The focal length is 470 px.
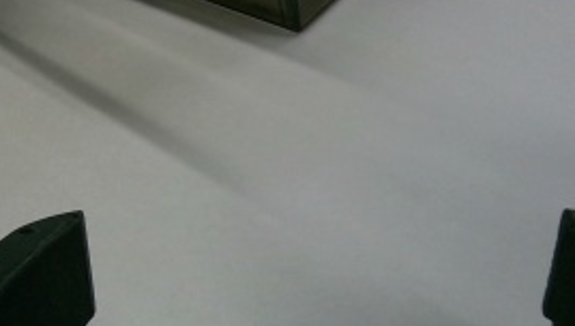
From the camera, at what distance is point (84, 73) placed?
229mm

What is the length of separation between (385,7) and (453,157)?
9.3 centimetres

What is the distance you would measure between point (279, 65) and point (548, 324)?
0.142 metres

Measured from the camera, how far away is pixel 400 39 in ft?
0.679

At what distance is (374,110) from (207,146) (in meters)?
0.067

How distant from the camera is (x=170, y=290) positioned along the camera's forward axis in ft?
0.483

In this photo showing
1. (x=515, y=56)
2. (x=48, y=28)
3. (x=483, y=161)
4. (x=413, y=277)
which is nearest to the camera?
(x=413, y=277)

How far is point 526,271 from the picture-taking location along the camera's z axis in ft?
0.439

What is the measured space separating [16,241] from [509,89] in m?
0.170

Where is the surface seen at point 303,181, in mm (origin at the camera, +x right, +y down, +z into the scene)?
(6, 7, 167)

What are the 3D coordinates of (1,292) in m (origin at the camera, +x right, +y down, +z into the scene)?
(-0.039, 0.018, 0.061)

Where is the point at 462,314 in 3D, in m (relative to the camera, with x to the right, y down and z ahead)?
(0.049, 0.042, 0.129)

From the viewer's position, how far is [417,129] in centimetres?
17.4

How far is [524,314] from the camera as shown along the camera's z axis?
12.6cm

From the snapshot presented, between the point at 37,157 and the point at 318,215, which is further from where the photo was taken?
the point at 37,157

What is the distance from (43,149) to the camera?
0.656 feet

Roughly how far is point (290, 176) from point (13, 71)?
0.557 ft

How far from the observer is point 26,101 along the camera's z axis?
22.3 cm

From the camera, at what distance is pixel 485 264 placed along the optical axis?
0.137 meters

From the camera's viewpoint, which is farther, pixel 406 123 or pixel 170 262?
pixel 406 123

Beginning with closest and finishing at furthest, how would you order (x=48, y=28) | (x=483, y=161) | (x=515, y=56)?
(x=483, y=161)
(x=515, y=56)
(x=48, y=28)

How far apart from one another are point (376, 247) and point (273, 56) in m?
0.107

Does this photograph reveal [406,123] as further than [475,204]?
Yes
